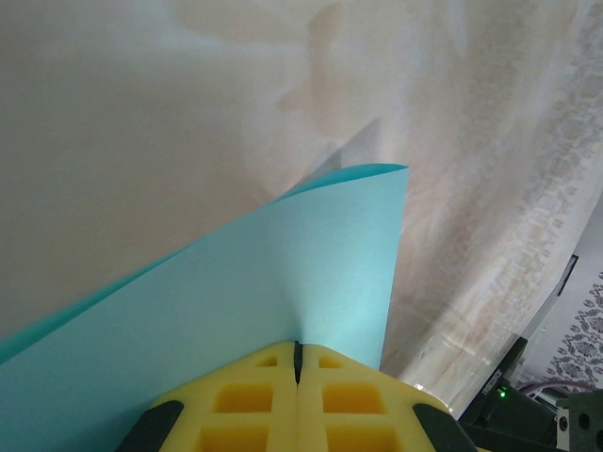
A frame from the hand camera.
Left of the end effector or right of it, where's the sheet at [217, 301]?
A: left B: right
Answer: A
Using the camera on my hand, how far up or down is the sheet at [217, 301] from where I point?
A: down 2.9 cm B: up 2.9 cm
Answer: B
